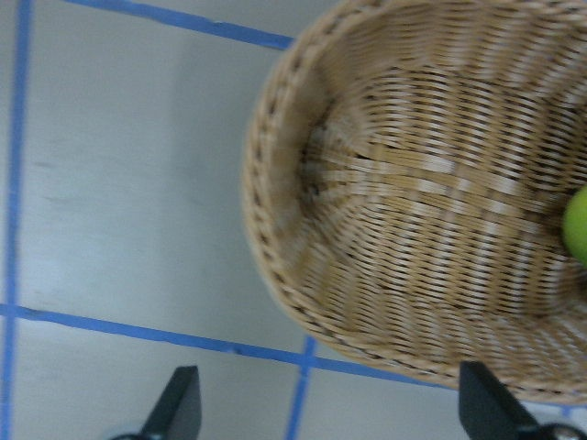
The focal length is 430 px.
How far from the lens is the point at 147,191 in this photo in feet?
1.04

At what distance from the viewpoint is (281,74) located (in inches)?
9.52

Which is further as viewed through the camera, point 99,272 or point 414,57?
point 99,272

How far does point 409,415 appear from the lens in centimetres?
37.1

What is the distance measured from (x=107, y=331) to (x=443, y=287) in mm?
268

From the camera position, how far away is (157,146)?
12.25 inches

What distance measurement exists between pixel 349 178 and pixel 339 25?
11.0cm

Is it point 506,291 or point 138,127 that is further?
point 506,291

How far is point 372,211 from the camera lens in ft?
1.05

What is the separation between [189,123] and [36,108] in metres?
0.11

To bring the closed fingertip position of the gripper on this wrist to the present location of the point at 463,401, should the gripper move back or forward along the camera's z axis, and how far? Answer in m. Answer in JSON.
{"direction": "back", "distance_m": 0.018}

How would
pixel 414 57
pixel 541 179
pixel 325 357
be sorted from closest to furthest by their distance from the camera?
pixel 414 57 → pixel 541 179 → pixel 325 357

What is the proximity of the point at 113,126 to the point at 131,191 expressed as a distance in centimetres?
4.8

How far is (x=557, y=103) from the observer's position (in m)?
0.31

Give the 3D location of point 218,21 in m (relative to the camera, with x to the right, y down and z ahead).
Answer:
(-0.053, -0.138, 0.295)

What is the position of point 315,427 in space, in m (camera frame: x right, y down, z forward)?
(0.017, 0.180, 0.369)

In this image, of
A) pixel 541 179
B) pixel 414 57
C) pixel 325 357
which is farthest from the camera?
pixel 325 357

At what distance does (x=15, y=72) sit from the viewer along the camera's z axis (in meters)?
0.29

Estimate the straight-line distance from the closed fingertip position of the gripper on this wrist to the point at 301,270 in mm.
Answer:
130

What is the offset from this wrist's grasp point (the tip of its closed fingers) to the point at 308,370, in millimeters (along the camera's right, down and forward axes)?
(-1, 68, 196)

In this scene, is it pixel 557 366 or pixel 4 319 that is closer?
pixel 557 366

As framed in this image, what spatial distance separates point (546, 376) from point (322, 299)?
17.1cm

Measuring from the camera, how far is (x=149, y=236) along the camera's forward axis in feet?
1.07

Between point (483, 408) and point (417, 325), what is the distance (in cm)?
18.1

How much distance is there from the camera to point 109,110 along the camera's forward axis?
0.30m

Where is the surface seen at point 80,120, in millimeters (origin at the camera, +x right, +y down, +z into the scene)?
(-154, -71, 305)

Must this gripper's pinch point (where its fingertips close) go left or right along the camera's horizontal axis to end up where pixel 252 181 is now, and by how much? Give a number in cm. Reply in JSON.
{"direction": "left", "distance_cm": 3.7}
